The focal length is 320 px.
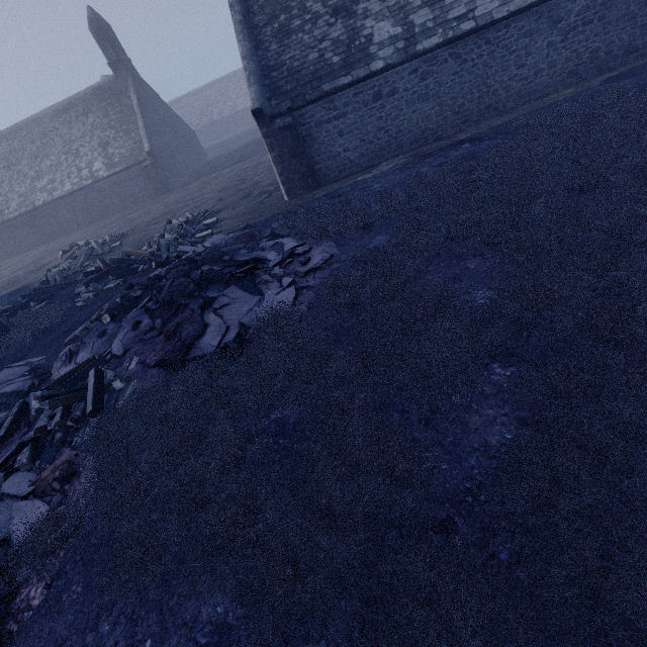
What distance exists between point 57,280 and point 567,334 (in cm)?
1913

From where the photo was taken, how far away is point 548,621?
234 cm

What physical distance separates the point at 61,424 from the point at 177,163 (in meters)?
31.4

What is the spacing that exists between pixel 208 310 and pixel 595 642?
698 centimetres

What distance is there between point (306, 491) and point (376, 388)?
1.51m

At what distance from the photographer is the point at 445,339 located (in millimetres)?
4223

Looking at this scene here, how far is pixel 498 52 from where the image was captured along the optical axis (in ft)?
36.1

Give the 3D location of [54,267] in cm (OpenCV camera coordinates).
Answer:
(-1551, -323, 1862)

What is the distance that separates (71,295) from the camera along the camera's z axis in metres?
13.4

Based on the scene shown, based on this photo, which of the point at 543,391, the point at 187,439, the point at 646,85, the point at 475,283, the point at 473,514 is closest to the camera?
the point at 473,514

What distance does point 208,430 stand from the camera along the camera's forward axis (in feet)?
13.7

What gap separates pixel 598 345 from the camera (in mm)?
3359

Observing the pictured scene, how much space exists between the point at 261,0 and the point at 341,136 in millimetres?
5991

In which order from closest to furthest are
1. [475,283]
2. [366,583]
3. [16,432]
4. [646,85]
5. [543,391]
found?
[366,583] < [543,391] < [475,283] < [16,432] < [646,85]

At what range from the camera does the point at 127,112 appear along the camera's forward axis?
27125 millimetres

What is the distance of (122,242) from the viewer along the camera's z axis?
18281mm

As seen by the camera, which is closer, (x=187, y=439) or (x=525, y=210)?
(x=187, y=439)

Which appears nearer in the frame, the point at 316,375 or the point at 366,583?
the point at 366,583

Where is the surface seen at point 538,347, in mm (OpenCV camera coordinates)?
(2588, 286, 3896)

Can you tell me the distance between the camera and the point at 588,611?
86.3 inches

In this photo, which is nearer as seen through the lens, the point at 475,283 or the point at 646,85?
the point at 475,283

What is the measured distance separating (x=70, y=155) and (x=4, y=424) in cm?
3120

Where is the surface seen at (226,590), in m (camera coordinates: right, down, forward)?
(-0.86, 2.38, 2.88)
